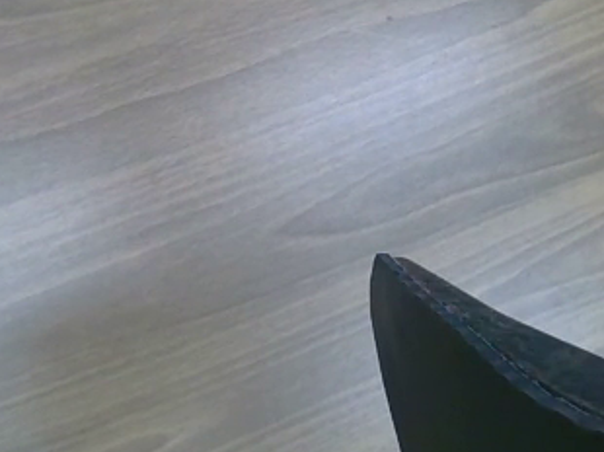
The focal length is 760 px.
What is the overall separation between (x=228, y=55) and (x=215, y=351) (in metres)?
0.138

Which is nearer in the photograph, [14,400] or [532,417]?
[532,417]

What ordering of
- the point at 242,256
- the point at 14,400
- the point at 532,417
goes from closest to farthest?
the point at 532,417 < the point at 14,400 < the point at 242,256

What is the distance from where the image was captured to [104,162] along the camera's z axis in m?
0.339

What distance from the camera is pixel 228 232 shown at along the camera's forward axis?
35.3 cm

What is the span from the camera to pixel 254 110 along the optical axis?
360 millimetres

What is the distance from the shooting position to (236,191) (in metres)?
0.355

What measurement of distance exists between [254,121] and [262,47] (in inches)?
1.43

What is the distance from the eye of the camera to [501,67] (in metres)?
0.397

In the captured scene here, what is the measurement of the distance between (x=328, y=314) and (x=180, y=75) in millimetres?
132

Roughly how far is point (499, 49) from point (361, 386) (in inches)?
7.16

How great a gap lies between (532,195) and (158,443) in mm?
218

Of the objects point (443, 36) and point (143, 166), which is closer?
point (143, 166)

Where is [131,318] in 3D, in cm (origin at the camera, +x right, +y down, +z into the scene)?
(-7.7, 4.2, 33.8)

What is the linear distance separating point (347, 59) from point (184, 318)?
0.147 m

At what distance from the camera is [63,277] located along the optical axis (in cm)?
33.0

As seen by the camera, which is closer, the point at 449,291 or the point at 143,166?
the point at 449,291

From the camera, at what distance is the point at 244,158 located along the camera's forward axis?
357 mm

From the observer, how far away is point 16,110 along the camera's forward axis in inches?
12.95

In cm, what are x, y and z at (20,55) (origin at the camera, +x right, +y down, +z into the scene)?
(-12.8, -7.8, 33.1)

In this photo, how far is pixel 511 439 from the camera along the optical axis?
0.094 m

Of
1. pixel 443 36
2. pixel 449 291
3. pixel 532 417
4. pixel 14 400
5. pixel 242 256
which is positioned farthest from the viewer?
pixel 443 36

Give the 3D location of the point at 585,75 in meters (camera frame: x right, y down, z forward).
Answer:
(0.144, -0.078, 0.411)
